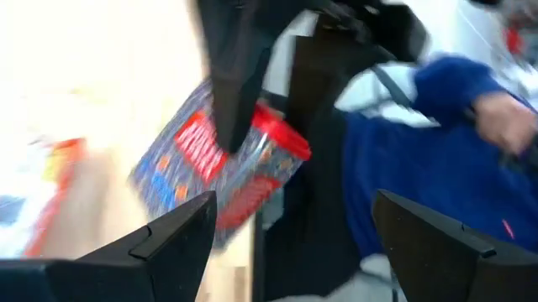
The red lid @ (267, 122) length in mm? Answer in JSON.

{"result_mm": 33}

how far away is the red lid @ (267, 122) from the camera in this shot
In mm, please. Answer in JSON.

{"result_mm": 118}

